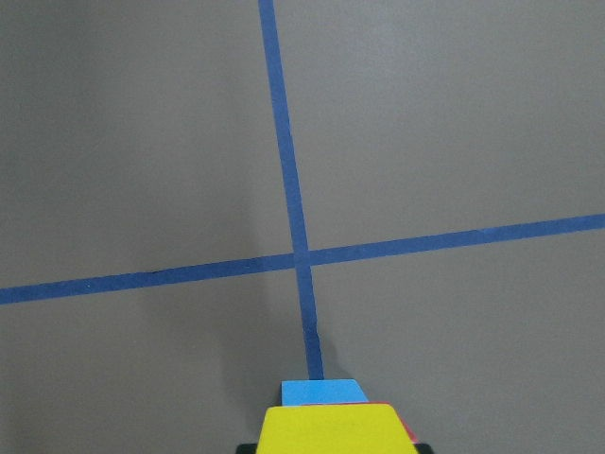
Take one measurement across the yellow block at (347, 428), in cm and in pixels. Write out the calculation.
Real size ≈ 5.1 cm
Edge pixels: (262, 428), (404, 428)
Size in pixels = 404 − 262 = 142 px
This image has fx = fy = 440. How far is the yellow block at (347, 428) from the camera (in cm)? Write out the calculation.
Distance = focal length × real size / size in pixels = 440 × 5.1 / 142 = 15.8 cm
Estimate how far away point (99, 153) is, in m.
0.284
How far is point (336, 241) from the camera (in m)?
0.289
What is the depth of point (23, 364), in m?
0.275
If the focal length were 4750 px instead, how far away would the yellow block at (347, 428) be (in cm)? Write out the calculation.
Distance = focal length × real size / size in pixels = 4750 × 5.1 / 142 = 170.6 cm
